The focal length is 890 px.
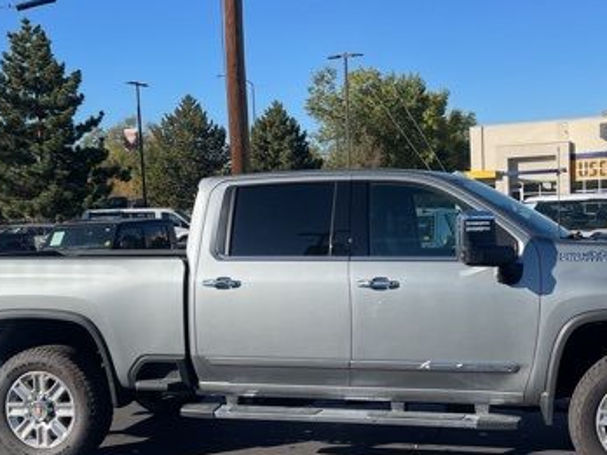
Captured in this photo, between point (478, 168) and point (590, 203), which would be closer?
point (590, 203)

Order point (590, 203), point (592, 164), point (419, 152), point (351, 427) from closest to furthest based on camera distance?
point (351, 427), point (590, 203), point (592, 164), point (419, 152)

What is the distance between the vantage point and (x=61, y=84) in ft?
159

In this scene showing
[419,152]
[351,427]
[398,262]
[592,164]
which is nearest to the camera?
[398,262]

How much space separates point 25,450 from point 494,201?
12.1 feet

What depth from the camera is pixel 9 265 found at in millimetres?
6445

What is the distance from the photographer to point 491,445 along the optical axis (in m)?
6.37

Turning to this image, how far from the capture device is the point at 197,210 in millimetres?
6247

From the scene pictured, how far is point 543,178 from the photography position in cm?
6171

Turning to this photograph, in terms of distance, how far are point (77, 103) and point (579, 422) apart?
46.4 metres

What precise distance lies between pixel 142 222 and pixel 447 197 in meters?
13.1

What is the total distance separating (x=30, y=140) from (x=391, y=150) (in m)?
34.2

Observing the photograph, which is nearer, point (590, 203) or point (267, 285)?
point (267, 285)

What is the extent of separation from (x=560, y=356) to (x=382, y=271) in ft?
4.01

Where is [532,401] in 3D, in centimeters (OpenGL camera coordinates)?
(141, -108, -534)

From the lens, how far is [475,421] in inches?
209

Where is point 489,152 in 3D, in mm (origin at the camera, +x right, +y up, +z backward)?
(13312, 5399, -63212)

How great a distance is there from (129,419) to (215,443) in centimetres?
132

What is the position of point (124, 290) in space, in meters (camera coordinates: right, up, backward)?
(-1.20, -0.43, -6.15)

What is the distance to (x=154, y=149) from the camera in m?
76.1

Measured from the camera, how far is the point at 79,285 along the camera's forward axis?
6229mm

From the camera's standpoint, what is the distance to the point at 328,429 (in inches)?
280
